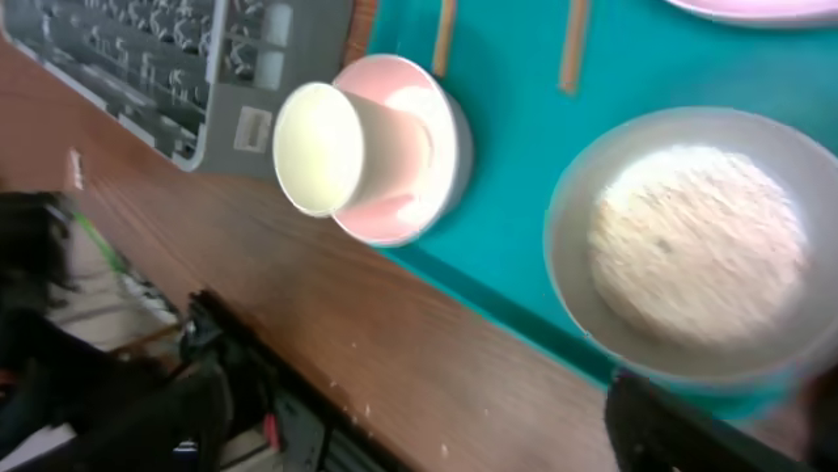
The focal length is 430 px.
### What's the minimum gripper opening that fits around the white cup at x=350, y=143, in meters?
0.092 m

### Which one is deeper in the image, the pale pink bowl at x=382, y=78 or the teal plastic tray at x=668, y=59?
the pale pink bowl

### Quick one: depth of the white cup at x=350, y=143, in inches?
9.1 in

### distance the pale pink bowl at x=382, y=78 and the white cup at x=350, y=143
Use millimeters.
64 mm

